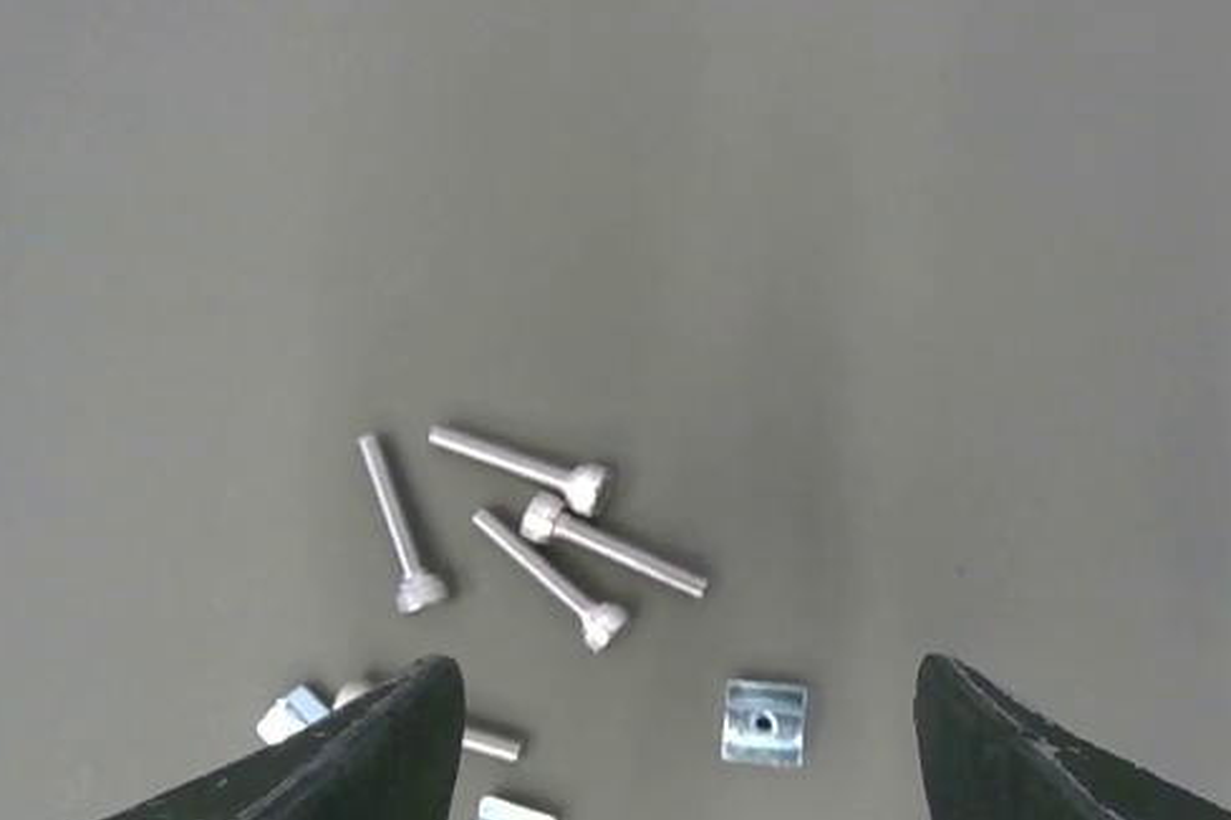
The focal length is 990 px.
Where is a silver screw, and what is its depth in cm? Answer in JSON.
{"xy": [601, 619], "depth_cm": 24.7}
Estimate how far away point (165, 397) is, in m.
0.265
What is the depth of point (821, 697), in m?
0.247
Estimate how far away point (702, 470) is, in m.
0.250
